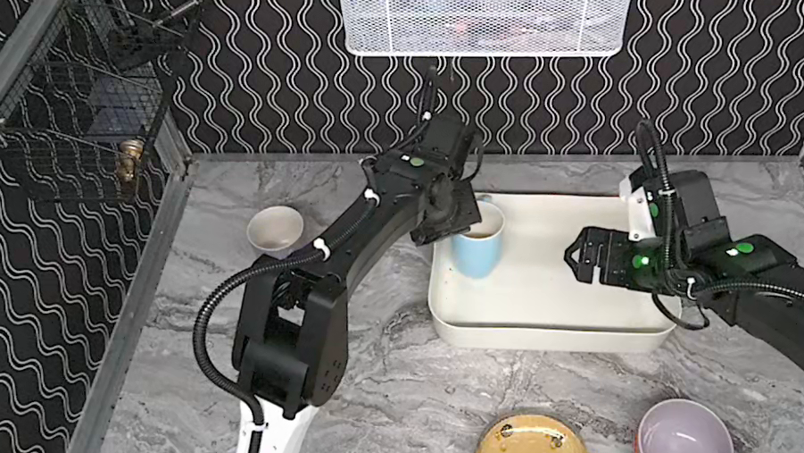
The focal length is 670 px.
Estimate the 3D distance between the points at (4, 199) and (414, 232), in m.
0.499
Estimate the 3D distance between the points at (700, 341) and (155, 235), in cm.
92.8
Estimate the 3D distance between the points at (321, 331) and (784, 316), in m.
0.392
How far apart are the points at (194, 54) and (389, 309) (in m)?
0.537
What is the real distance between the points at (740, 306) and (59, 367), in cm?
87.5
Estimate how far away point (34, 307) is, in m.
0.859
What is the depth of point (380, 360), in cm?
97.5
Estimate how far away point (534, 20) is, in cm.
97.3
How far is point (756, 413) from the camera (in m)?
0.922
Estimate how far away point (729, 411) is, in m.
0.925
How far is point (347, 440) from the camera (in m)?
0.896
